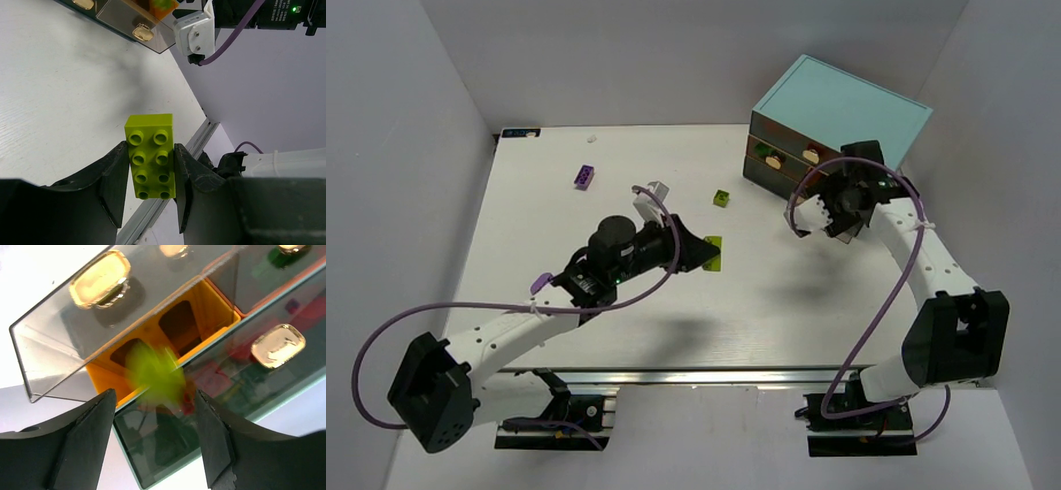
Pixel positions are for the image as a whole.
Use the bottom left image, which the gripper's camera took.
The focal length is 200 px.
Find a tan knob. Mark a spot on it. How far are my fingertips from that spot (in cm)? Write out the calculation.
Where the fingertips would meet: pixel (154, 392), depth ≈ 14.9 cm
Tan knob: pixel (99, 278), depth ≈ 11.4 cm
Ahead = object depth - fingertip depth = 11.4 - 14.9 = -3.5 cm
Right of the fingertips ≈ -3.0 cm
Down from the fingertips ≈ -6.9 cm
Straight-line distance = √(ahead² + right² + down²) = √((-3.5)² + (-3.0)² + (-6.9)²) = 8.3 cm
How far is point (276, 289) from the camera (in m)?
0.184
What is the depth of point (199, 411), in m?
0.131
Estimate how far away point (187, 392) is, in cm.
18.6
